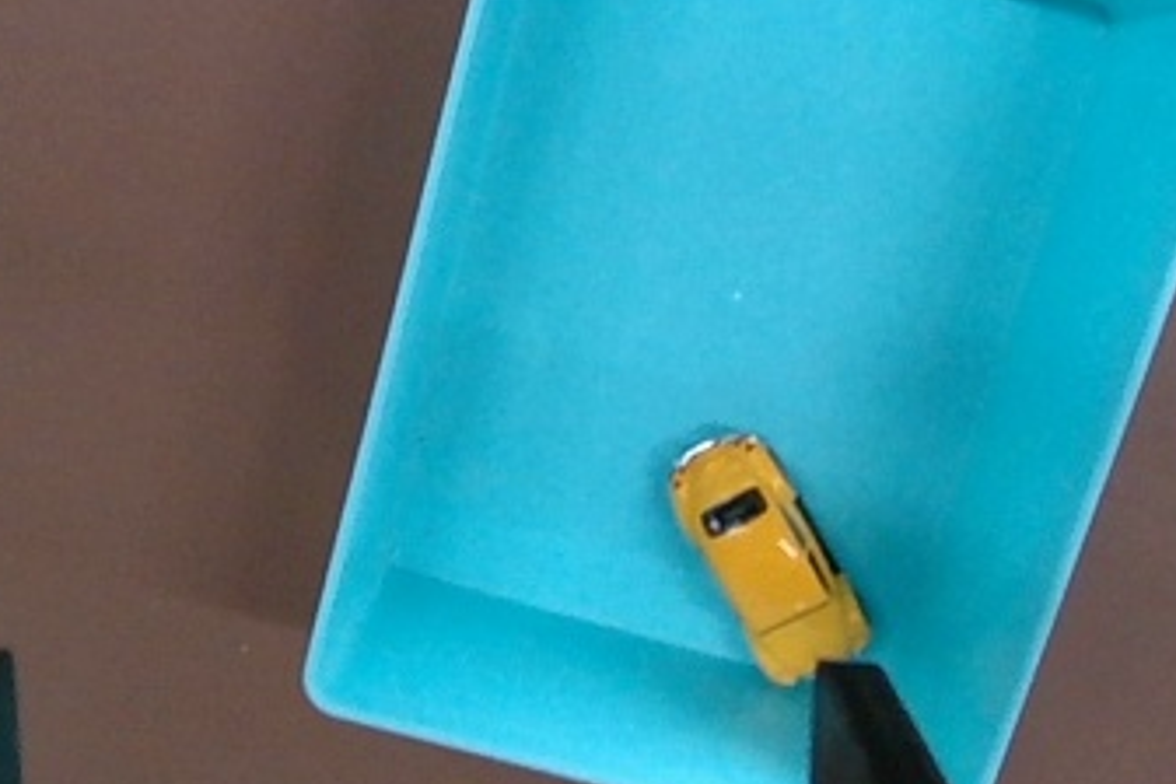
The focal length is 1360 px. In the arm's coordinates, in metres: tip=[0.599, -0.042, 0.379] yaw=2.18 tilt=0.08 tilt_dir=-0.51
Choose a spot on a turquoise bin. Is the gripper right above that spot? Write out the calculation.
Turquoise bin: pixel (831, 166)
Where the gripper would land: (551, 202)
Error right in the image ≈ 0.110 m
Error up in the image ≈ 0.015 m
Image right, in the arm's axes = (cos(yaw), sin(yaw)) = (cos(2.18), sin(2.18)) = (-0.572, 0.820)
Image up, in the arm's axes = (-sin(yaw), cos(yaw)) = (-0.820, -0.572)
Move = error right × image right + error up × image up = 0.110 × (-0.572, 0.820) + 0.015 × (-0.820, -0.572) = (-0.075, 0.082) m
Target = tip + move = (0.599, -0.042) + (-0.075, 0.082) = (0.524, 0.040) m
Length of the move = √((-0.075)² + 0.082²) = 0.111 m
Lined up (within 0.02 m)? 0.111 ≥ 0.02, so no
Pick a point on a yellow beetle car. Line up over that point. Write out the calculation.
Yellow beetle car: pixel (736, 505)
Where the gripper would land: (551, 202)
Error right in the image ≈ 0.072 m
Error up in the image ≈ -0.115 m
Image right, in the arm's axes = (cos(yaw), sin(yaw)) = (cos(2.18), sin(2.18)) = (-0.572, 0.820)
Image up, in the arm's axes = (-sin(yaw), cos(yaw)) = (-0.820, -0.572)
Move = error right × image right + error up × image up = 0.072 × (-0.572, 0.820) + (-0.115) × (-0.820, -0.572) = (0.053, 0.125) m
Target = tip + move = (0.599, -0.042) + (0.053, 0.125) = (0.652, 0.083) m
Length of the move = √(0.053² + 0.125²) = 0.136 m
Lined up to begin with (within 0.02 m)? 0.136 ≥ 0.02, so no
